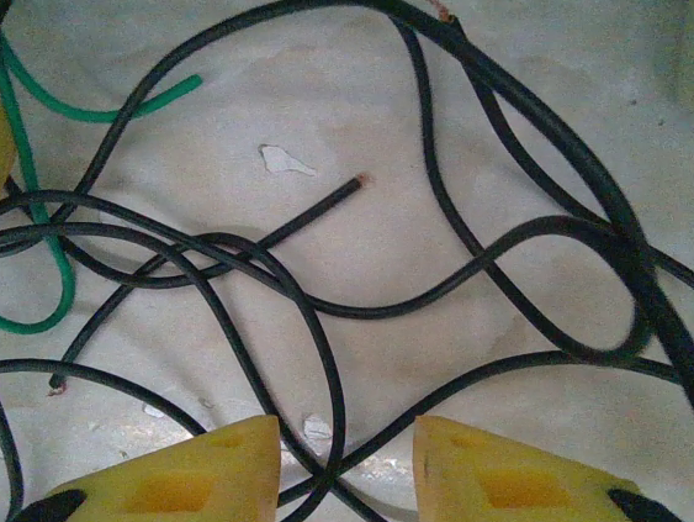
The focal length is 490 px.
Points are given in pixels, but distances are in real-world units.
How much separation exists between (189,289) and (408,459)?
75 millimetres

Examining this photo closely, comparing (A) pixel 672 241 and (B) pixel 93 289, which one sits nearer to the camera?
(A) pixel 672 241

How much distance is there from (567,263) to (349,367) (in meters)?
0.061

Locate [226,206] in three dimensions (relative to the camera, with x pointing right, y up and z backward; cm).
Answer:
(-3.3, 1.5, -13.2)

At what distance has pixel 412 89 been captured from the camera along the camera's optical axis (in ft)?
0.403

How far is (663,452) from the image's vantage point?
0.117m

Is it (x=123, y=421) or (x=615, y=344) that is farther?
(x=123, y=421)

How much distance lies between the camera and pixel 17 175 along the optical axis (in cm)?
14.0

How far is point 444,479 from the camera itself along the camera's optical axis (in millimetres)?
71

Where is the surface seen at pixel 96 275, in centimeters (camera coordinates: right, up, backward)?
(-7.2, -0.4, -13.8)

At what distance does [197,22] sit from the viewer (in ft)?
0.428

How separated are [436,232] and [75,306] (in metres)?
0.105

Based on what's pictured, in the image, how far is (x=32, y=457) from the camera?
0.144 metres

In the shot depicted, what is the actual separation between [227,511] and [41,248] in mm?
116

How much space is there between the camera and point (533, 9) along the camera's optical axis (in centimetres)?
11.7

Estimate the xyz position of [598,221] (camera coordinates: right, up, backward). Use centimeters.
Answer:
(6.0, 0.9, -11.5)

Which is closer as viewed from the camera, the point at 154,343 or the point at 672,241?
the point at 672,241

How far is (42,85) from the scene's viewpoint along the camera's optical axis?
138mm

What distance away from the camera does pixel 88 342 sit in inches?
5.49

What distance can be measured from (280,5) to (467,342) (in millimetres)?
99

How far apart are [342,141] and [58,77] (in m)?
0.086
